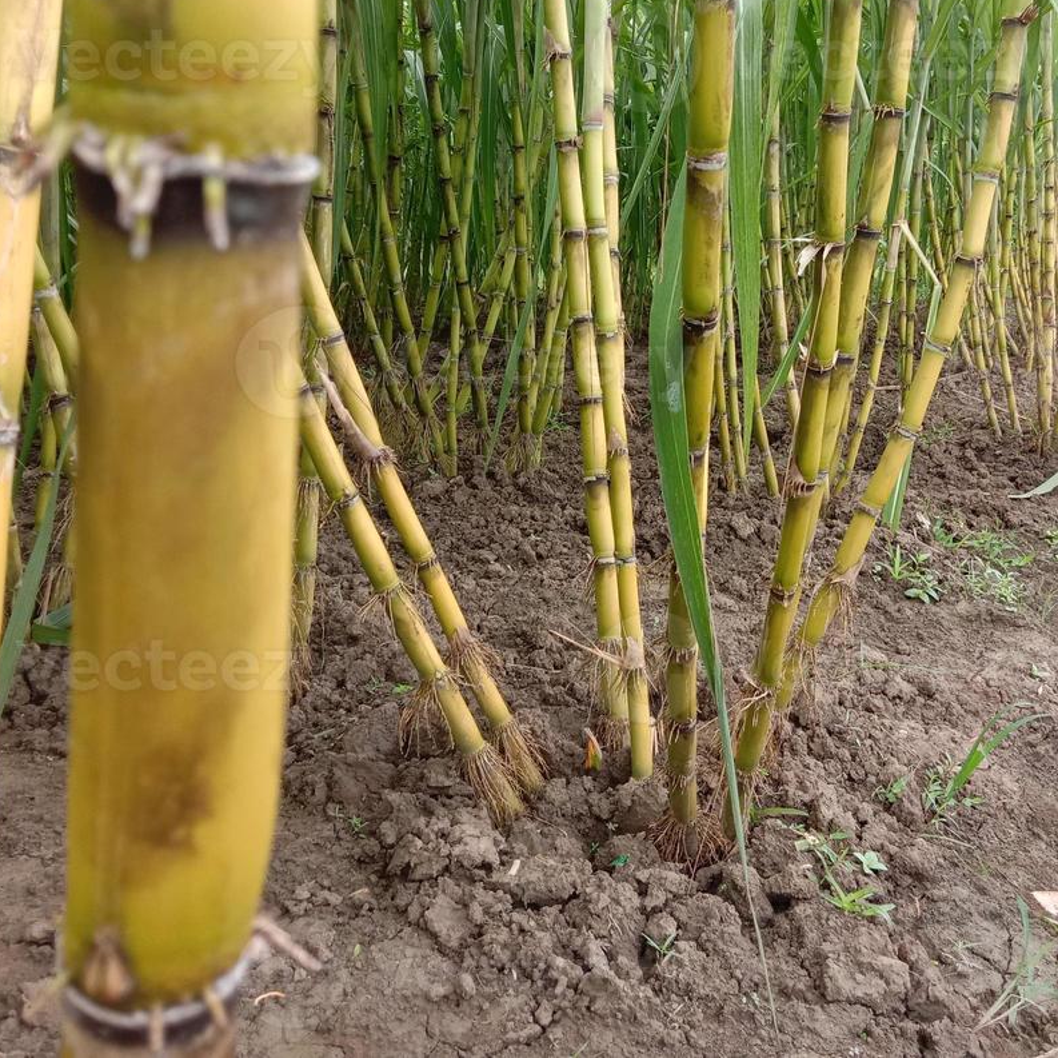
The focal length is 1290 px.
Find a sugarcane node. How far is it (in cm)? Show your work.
Location: (184, 192)
Endpoints: (74, 182), (307, 199)
Size in pixels = sqrt((307 - 74)**2 + (199 - 182)**2) = 234 px
Real size ~ 3.3 cm
Distance = focal length * real size / size in pixels = 1290 * 3.3 / 234 = 18.2 cm
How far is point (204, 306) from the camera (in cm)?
18.4
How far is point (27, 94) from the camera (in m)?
0.246
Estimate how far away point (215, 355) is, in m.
0.185
